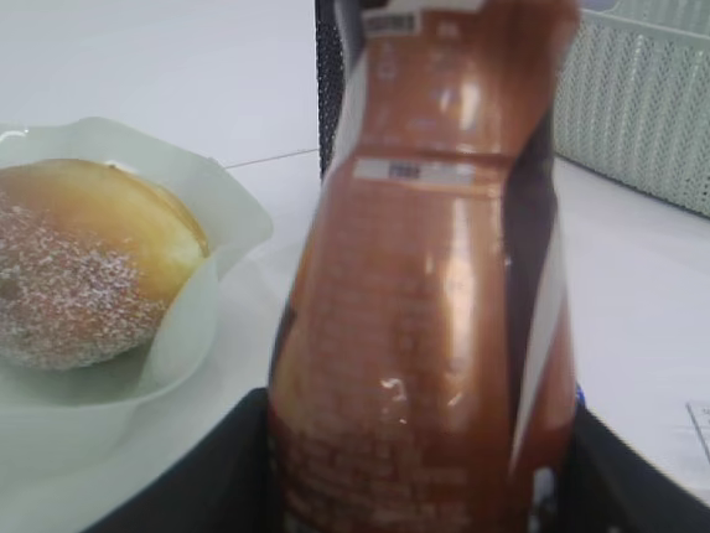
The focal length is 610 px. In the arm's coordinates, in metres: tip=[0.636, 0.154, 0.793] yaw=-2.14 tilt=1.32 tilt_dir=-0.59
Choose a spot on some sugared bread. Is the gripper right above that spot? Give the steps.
Sugared bread: at (87, 260)
Where the gripper would land: (408, 437)
Error right in the picture ~ -0.089 m
Error up in the picture ~ 0.061 m
Picture right, in the arm's axes = (cos(yaw), sin(yaw)) = (cos(-2.14), sin(-2.14)) = (-0.539, -0.842)
Picture up, in the arm's axes = (-sin(yaw), cos(yaw)) = (0.842, -0.539)
Move = error right * picture right + error up * picture up = -0.089 * (-0.539, -0.842) + 0.061 * (0.842, -0.539) = (0.099, 0.042) m
Target = tip + move = (0.636, 0.154) + (0.099, 0.042) = (0.735, 0.196) m
Distance to move = sqrt(0.099**2 + 0.042**2) = 0.108 m
Lined up (within 0.02 m)? 0.108 >= 0.02, so no
